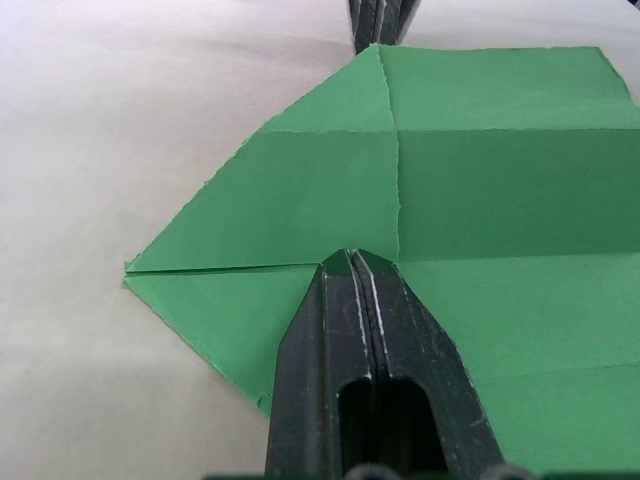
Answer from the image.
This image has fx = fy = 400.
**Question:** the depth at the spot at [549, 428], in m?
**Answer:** Approximately 0.081 m.

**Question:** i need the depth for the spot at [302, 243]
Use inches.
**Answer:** It's roughly 4.1 in from the lens.

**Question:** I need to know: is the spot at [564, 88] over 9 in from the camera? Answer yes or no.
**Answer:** no

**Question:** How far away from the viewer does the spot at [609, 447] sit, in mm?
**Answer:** 78 mm from the camera.

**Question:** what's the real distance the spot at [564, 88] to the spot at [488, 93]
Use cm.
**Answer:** 2.5 cm

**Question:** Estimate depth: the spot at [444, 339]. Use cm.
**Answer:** Approximately 6.6 cm.

